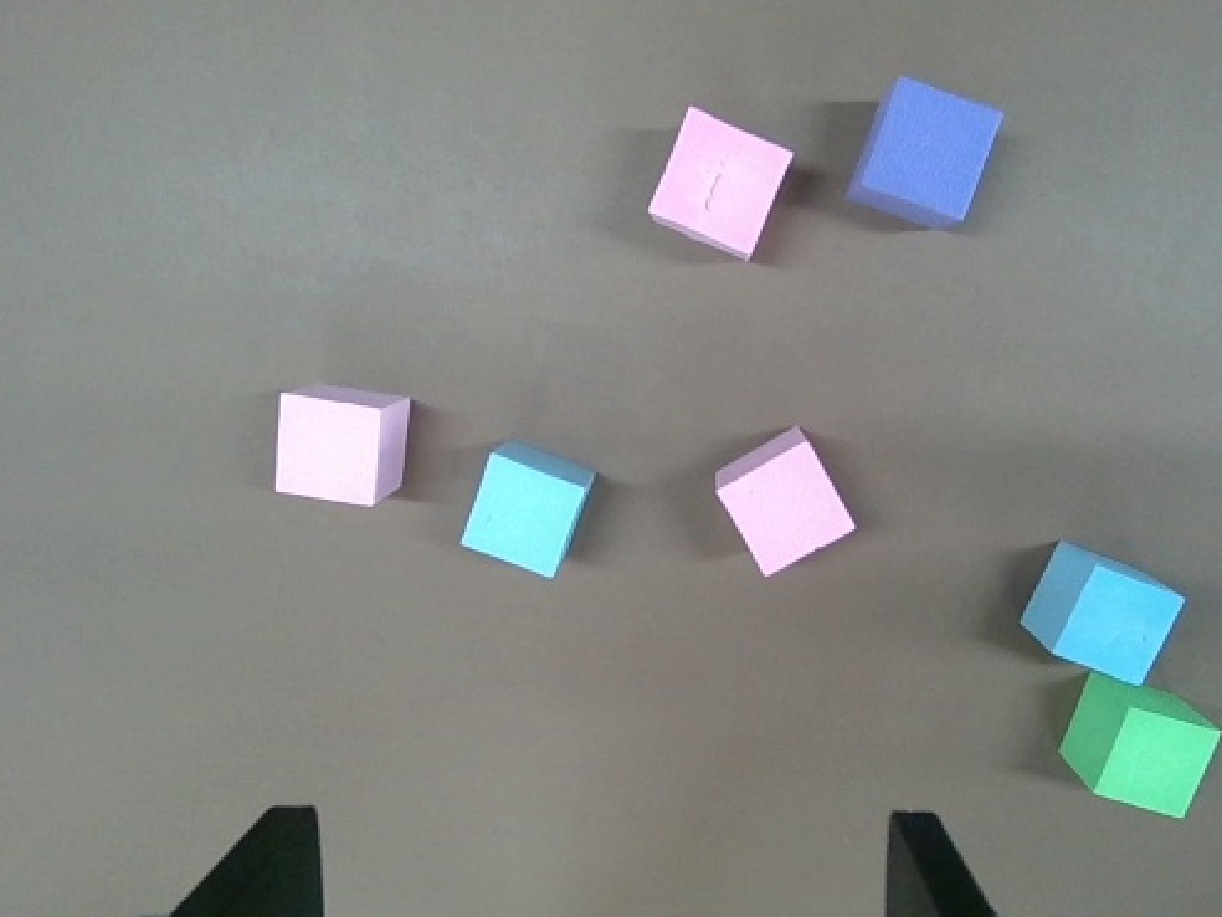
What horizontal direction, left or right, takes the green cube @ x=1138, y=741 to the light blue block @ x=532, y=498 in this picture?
left
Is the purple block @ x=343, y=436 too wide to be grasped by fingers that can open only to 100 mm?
nope
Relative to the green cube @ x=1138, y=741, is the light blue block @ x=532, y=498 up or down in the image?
up
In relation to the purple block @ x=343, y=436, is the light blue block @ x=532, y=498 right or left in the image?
right
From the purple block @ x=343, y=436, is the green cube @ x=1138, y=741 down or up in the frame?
down
